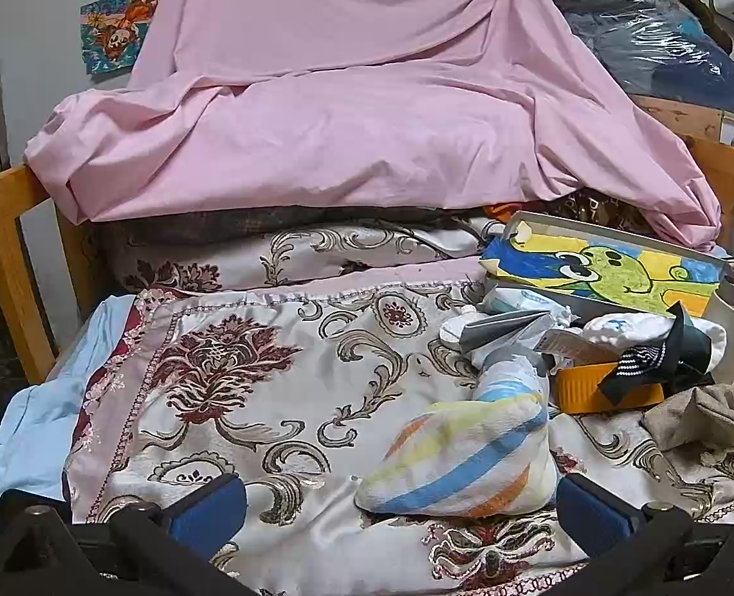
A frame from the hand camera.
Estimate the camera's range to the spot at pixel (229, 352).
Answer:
49.9 centimetres
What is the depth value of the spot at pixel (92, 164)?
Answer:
51.3 centimetres
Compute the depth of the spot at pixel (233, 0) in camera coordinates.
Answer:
120.7 centimetres
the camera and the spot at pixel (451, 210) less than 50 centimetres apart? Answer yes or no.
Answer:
no
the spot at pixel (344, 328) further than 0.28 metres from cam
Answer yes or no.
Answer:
yes
